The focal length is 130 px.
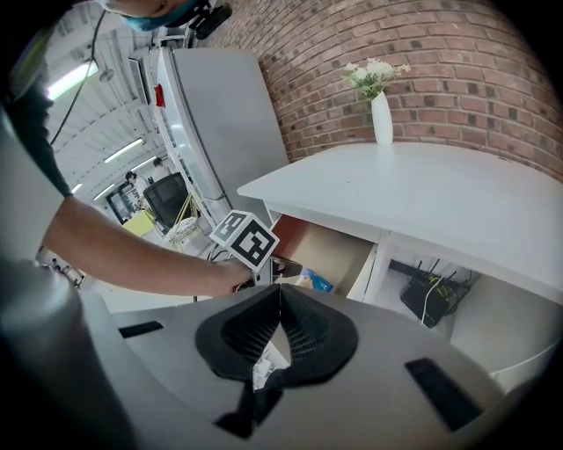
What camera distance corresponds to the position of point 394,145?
0.36 m

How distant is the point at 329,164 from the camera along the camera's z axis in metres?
0.31

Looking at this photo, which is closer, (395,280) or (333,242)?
(333,242)

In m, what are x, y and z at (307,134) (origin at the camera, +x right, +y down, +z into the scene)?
(0.160, -0.529, 0.722)

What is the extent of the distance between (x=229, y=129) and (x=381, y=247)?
2.478ft

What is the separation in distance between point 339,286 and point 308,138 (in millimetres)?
798

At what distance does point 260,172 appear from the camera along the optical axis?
0.75 m

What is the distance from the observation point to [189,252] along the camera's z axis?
1.65 m

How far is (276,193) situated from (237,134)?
0.59 metres

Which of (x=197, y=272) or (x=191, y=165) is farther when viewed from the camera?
(x=191, y=165)

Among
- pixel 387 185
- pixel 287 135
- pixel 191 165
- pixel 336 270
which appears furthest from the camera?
pixel 287 135

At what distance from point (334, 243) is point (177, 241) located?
4.097 feet

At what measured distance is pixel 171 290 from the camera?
0.491 feet

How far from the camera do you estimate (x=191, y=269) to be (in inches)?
6.47

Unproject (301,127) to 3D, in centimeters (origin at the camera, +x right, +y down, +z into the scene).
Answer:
(12.4, -57.8, 71.9)

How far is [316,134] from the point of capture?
2.242 feet

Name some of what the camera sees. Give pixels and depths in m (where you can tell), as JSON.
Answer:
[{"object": "drawer", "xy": [333, 248], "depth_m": 0.368}, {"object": "white vase", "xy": [382, 115], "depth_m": 0.337}, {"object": "blue box", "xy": [315, 282], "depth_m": 0.323}, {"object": "black router", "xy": [430, 303]}]

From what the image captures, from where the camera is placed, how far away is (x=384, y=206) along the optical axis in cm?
11.2
